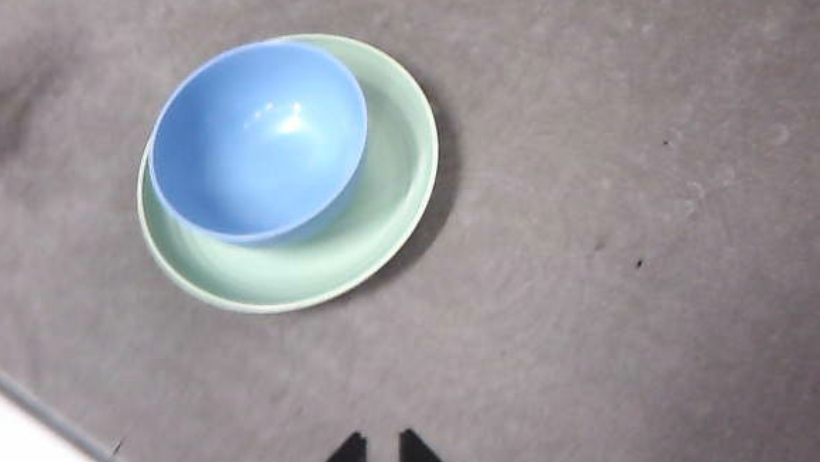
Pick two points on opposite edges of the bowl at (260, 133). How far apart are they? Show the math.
Physical size: about 13.0 cm
Edges: (211, 234), (305, 45)
Size in the image = sqrt((305 - 211)^2 + (234 - 45)^2) = 211 px
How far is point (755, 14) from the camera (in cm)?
41.8
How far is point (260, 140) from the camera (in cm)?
43.3
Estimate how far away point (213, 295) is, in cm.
39.7
